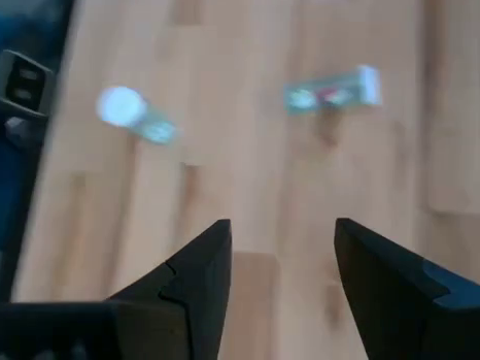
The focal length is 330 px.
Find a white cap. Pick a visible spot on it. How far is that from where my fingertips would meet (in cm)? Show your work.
Where the fingertips would meet: pixel (289, 231), depth ~ 10.9 cm
White cap: pixel (121, 105), depth ~ 22.4 cm
Forward = object depth - fingertip depth = 22.4 - 10.9 = 11.5 cm
Right of the fingertips ~ -10.3 cm
Down from the fingertips ~ -6.5 cm
Total distance = sqrt(forward**2 + right**2 + down**2) = sqrt(11.5**2 + (-10.3)**2 + (-6.5)**2) = 16.8 cm
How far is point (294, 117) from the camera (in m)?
0.259
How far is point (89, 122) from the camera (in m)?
0.297
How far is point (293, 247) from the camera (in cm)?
24.1
